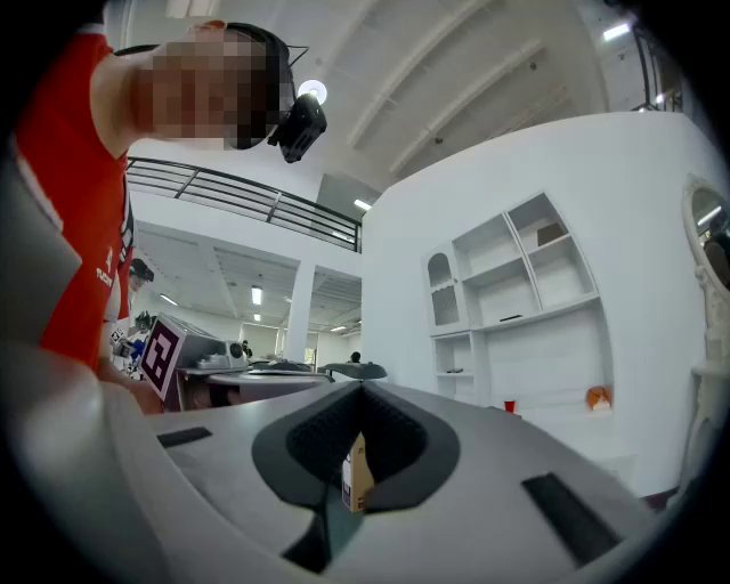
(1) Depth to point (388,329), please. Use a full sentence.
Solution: From the viewpoint of this photo, point (388,329) is 6.0ft away.
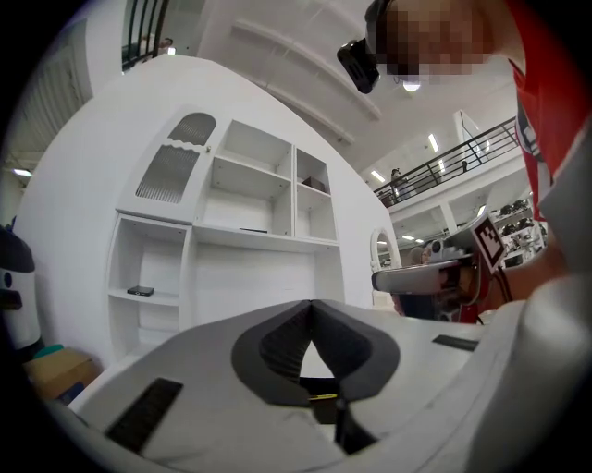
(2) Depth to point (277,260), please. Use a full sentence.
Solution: From the viewpoint of this photo, point (277,260) is 2.5ft away.
